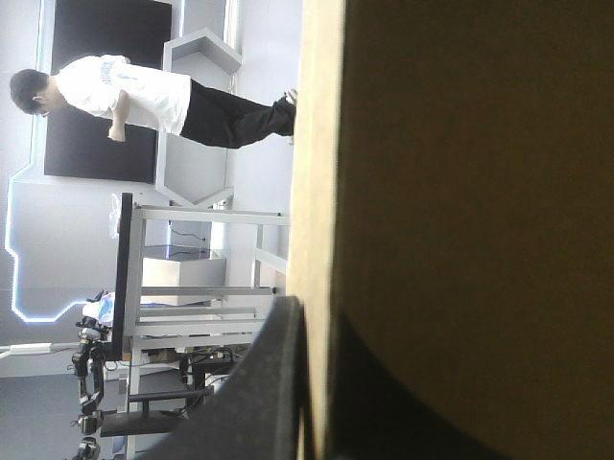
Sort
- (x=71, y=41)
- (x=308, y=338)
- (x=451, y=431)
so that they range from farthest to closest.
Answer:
(x=71, y=41) → (x=308, y=338) → (x=451, y=431)

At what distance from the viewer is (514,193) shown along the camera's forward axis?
0.077 metres

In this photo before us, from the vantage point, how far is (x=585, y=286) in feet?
0.256

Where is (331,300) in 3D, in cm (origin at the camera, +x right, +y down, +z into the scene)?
(0.5, 1.6, 7.9)

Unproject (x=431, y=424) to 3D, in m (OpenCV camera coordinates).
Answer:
(0.017, 0.030, 0.065)

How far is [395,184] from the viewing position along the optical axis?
0.077m

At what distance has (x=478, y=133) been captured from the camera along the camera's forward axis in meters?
0.076

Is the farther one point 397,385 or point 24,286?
point 24,286

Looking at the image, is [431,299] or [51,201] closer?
[431,299]

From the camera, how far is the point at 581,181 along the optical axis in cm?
7.7

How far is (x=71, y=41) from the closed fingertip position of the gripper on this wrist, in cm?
371.6

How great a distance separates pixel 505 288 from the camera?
78 millimetres

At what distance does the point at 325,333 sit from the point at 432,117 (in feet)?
0.129

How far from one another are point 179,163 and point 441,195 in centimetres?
351.5

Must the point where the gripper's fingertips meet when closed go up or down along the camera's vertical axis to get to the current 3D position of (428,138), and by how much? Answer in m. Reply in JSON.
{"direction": "up", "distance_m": 0.042}

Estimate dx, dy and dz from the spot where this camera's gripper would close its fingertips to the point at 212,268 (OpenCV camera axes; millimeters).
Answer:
(-697, 448, 3514)

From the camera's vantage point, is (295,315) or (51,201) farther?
(51,201)

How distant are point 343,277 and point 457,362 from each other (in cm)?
2.3

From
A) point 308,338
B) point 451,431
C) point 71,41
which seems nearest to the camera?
point 451,431

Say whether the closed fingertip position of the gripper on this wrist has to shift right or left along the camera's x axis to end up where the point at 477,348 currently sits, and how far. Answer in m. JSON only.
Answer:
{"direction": "right", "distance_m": 0.027}

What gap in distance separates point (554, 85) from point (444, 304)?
0.127 ft

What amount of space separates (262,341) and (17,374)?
169.46 inches

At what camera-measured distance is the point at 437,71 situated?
75 millimetres

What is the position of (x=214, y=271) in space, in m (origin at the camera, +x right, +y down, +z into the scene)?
(-0.682, 0.502, 3.642)

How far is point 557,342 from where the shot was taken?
79mm

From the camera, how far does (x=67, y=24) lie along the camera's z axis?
3.255 m
